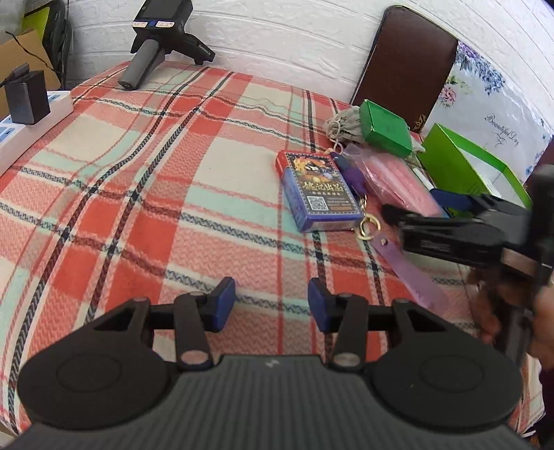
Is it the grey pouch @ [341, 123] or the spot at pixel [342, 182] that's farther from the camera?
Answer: the grey pouch @ [341, 123]
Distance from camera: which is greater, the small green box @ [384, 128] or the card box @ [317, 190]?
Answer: the small green box
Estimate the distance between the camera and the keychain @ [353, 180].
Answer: 9.8 inches
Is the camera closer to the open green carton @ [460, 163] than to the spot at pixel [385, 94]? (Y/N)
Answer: Y
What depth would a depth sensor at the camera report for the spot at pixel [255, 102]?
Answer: 13.8 inches
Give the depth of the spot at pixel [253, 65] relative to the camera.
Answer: 18.1 inches
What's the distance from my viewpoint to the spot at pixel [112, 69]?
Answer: 14.1 inches
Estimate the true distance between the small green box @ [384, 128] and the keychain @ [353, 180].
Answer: 3.2 inches
